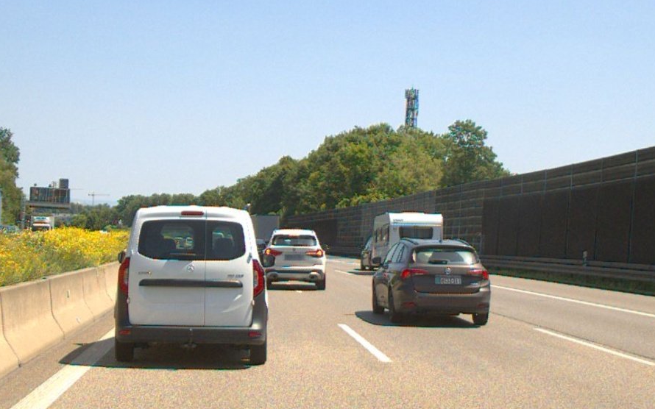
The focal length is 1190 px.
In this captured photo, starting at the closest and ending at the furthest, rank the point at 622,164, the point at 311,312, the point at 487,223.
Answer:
the point at 311,312
the point at 622,164
the point at 487,223

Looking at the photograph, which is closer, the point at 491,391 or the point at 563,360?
the point at 491,391

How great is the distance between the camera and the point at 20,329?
45.1 feet

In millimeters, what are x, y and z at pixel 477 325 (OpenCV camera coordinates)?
(2592, 2010, 20805)

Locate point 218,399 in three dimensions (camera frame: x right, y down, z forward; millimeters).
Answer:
(-992, 1692, 10717)

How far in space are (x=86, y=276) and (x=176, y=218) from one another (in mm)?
7880

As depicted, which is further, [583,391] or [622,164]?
[622,164]

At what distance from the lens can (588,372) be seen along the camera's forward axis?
1384 cm

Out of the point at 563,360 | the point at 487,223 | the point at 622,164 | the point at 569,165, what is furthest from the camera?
the point at 487,223

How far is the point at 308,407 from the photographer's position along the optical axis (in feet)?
34.5

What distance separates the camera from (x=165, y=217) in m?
12.8

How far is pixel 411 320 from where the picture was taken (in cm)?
2148

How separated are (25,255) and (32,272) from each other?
0.25 metres

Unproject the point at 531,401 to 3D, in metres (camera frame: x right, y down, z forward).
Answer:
(1.89, 1.75, 11.16)

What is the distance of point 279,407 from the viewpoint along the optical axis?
10.5 meters

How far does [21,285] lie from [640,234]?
1348 inches

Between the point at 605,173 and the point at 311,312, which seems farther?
the point at 605,173

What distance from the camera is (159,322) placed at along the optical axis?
1265cm

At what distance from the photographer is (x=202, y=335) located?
496 inches

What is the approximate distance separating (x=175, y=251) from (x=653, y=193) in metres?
33.8

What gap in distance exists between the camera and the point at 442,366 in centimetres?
1409

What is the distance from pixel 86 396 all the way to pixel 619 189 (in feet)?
128

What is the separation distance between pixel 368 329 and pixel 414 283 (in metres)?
1.27
